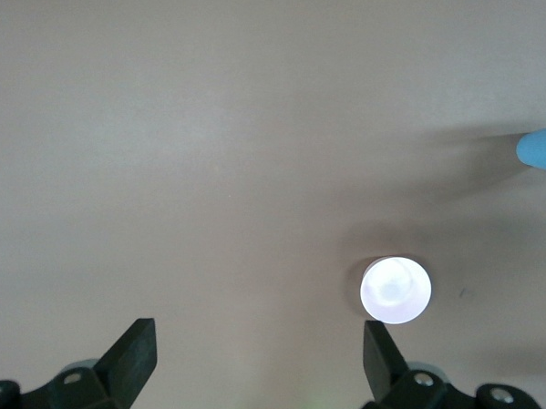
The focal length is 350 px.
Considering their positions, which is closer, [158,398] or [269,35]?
[269,35]

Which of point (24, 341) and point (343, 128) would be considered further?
point (24, 341)

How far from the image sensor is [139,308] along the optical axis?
2.193ft

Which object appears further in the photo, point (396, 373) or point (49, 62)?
point (49, 62)

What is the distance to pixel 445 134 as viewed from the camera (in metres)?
0.588

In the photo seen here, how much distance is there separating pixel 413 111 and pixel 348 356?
45.9cm

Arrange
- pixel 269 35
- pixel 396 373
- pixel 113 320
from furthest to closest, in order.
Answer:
pixel 113 320, pixel 269 35, pixel 396 373

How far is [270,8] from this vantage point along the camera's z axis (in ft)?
1.891

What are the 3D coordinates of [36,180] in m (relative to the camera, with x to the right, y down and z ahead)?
(-0.426, -0.043, 0.644)

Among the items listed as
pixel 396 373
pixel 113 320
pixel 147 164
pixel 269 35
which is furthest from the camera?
pixel 113 320

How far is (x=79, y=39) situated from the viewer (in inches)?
23.71

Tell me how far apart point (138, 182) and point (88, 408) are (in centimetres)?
58.7

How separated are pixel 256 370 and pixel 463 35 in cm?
69.3

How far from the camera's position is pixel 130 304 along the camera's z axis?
668mm

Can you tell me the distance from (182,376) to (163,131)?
0.467m

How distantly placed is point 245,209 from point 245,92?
201 mm

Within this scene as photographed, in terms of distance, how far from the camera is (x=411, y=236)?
61.7cm

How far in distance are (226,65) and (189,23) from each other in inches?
3.58

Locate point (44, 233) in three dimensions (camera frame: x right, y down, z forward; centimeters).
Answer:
(-42.3, 5.4, 65.8)

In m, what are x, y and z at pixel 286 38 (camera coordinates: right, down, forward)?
(0.023, -0.273, 0.582)

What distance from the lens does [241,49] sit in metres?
0.589

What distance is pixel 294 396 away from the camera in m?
0.677

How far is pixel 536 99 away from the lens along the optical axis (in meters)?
0.571
